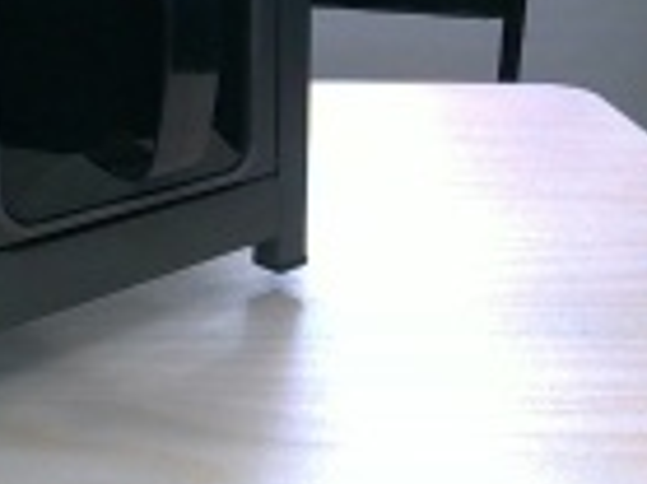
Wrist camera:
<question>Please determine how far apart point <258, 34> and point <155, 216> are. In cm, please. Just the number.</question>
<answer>5.5</answer>
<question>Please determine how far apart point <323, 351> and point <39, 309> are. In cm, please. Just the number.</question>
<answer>7.8</answer>
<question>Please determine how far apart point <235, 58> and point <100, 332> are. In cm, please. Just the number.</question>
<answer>8.3</answer>
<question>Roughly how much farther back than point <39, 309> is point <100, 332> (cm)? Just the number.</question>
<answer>4.4</answer>
